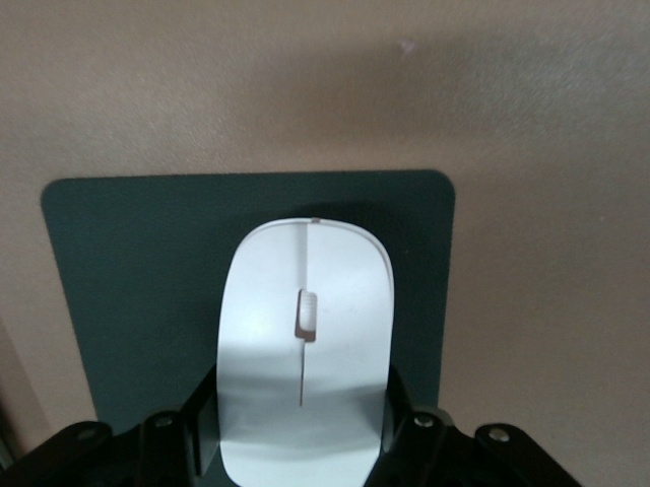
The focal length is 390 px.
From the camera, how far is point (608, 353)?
0.177 meters

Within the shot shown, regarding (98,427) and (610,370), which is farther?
(610,370)

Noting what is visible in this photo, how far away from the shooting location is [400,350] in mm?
176

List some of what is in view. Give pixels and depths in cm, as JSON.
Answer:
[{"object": "white mouse", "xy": [304, 334], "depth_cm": 12.6}]

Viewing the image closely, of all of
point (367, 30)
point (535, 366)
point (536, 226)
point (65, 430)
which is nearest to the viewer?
point (65, 430)

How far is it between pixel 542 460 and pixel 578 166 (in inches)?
4.28

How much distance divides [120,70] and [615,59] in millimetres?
177

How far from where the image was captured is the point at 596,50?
138 millimetres

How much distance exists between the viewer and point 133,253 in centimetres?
16.2

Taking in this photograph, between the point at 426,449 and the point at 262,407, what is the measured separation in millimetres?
57

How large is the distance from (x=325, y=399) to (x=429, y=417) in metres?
0.034

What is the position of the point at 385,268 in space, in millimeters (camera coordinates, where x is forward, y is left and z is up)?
(125, -18, -6)

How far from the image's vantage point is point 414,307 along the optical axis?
0.169 meters

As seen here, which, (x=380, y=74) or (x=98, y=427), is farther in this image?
(x=380, y=74)

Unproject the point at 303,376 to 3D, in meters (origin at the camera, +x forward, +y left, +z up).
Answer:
(0.129, 0.008, -0.042)

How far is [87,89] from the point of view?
14.2 centimetres

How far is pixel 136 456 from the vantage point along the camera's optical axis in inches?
4.11

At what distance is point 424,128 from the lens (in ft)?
0.479
